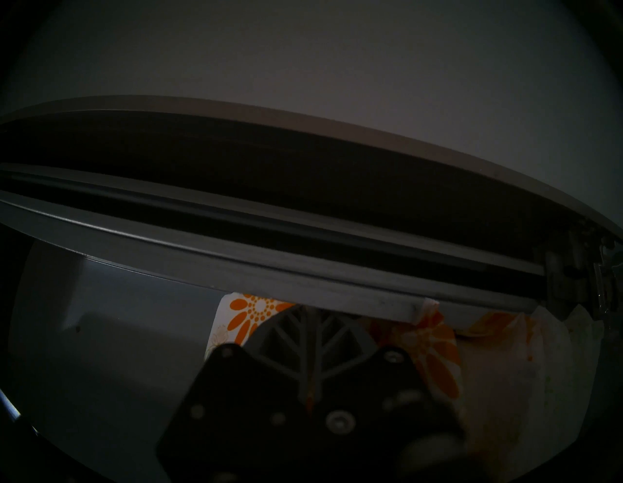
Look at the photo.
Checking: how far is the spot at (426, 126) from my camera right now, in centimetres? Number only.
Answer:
18.6
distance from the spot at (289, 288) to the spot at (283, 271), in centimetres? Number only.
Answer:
0.8
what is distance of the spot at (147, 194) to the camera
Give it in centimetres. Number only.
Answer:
10.3
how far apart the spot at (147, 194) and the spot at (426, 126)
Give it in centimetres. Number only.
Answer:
20.6
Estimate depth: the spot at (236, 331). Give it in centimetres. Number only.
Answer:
13.7
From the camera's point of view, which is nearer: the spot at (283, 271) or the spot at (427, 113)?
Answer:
spot at (283, 271)
